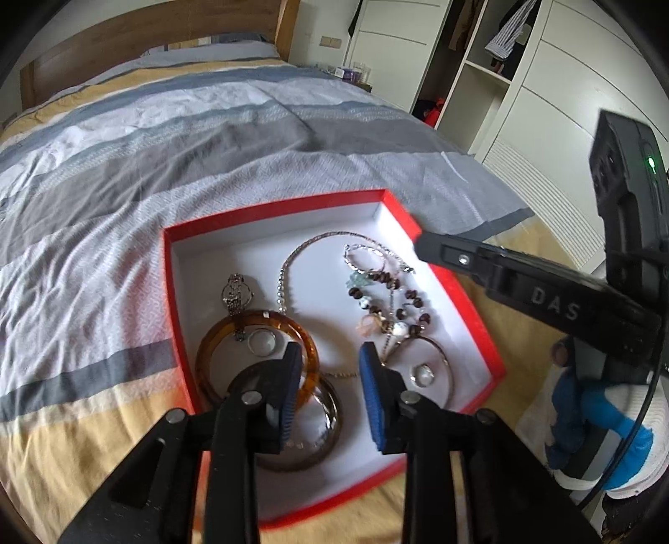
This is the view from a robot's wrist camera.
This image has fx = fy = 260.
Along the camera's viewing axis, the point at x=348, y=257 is 23 centimeters out.
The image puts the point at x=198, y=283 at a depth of 18 centimeters.
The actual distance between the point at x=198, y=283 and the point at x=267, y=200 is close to 11 centimeters.
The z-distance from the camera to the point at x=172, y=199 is 23 centimeters.
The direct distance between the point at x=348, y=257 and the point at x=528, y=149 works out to 114 centimeters.
